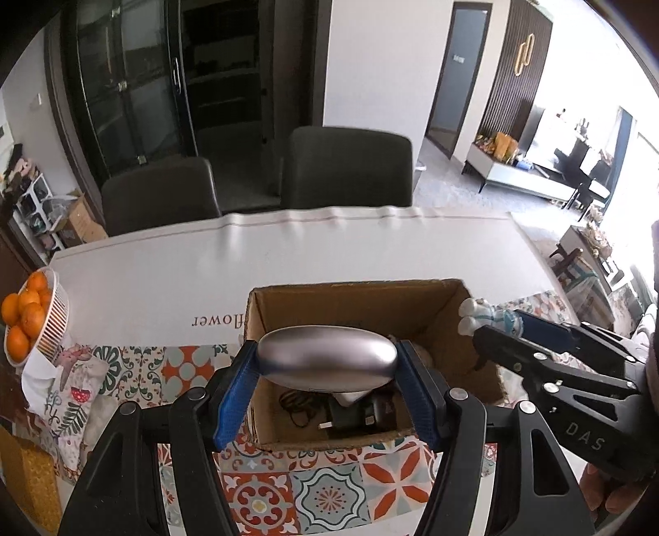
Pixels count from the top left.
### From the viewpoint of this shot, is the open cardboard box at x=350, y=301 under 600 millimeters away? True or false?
True

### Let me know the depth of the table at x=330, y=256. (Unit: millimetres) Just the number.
472

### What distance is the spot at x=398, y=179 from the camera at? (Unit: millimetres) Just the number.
681

